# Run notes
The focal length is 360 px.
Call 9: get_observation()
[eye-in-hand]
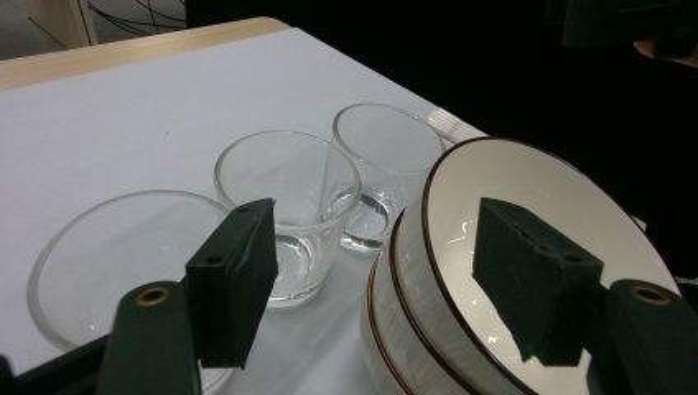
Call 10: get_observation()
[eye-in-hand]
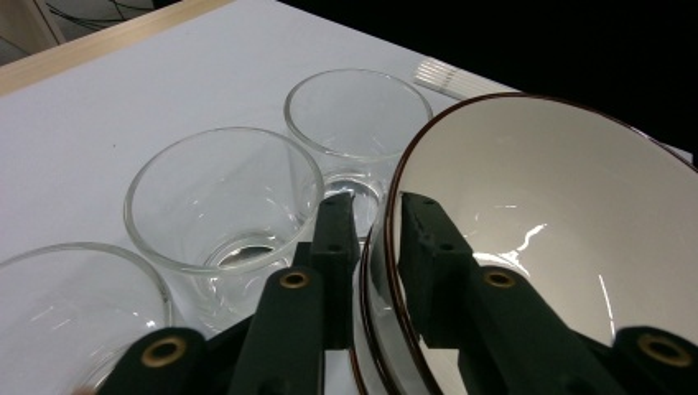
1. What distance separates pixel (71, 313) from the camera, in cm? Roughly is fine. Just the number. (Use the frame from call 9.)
13
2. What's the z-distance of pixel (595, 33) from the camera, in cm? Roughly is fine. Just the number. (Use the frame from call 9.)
17
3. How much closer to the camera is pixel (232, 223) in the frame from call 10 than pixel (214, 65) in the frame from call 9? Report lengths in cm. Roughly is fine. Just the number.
21
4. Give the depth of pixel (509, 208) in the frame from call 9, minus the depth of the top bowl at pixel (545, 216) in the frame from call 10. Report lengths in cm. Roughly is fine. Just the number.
-5
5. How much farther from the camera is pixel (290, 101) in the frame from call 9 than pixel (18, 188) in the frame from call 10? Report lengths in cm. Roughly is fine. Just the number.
15
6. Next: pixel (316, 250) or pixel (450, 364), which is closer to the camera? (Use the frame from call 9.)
pixel (450, 364)
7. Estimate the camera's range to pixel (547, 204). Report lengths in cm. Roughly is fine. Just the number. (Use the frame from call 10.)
14
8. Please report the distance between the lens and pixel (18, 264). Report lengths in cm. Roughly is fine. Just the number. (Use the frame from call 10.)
11
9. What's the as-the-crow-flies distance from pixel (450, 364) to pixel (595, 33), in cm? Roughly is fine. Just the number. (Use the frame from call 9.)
17
